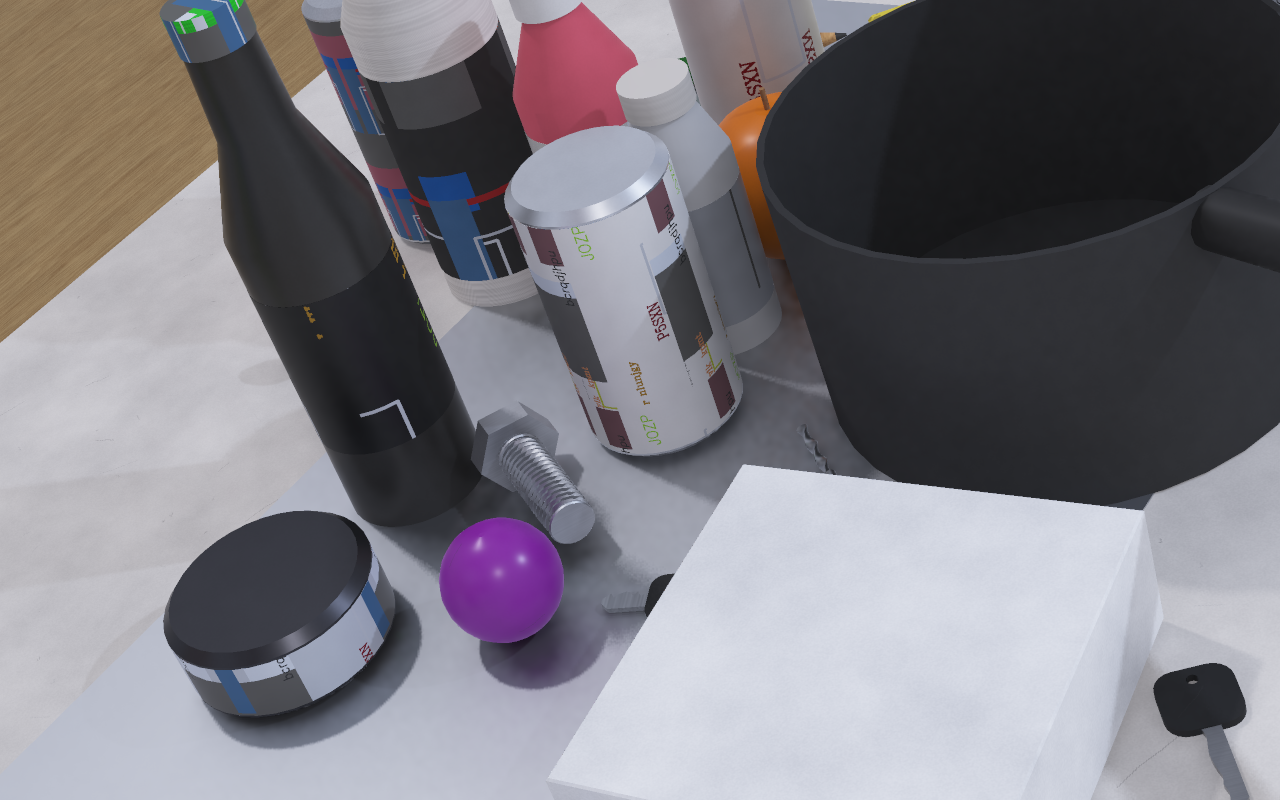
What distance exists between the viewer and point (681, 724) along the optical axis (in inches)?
25.30

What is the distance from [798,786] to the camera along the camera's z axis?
1.999 ft

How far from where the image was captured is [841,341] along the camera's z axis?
2.454 ft

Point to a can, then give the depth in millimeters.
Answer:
(625, 289), 780 millimeters

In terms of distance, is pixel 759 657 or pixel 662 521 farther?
pixel 662 521

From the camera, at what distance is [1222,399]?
722mm

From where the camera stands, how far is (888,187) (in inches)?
33.81

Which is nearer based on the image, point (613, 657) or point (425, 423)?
point (613, 657)

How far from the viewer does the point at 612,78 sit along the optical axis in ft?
2.793

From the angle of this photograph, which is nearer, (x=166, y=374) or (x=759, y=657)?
(x=759, y=657)

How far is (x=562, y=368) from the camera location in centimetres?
90.2

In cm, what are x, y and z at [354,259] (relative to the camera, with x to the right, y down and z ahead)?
(-10.8, -5.3, 77.6)

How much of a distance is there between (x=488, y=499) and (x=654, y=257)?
0.134m

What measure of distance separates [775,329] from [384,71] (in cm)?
20.2

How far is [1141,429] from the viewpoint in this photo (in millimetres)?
718

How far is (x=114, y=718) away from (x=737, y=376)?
0.925ft

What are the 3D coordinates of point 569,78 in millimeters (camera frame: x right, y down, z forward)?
(-29, -133, 846)

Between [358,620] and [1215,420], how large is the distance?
321mm
